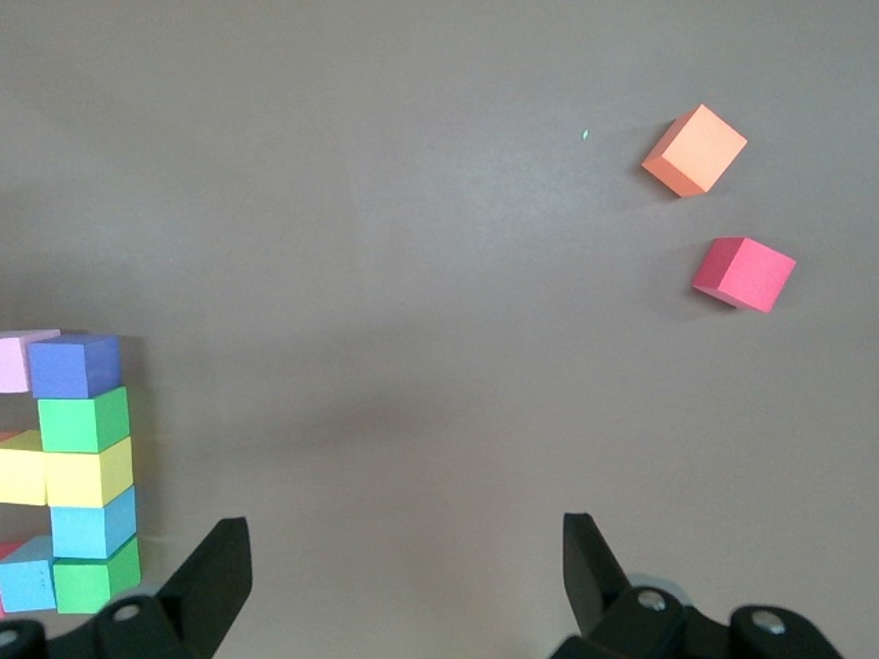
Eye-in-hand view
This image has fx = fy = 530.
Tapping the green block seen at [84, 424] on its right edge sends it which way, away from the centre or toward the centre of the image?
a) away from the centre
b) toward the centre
a

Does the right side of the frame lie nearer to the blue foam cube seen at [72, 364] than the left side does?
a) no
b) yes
a

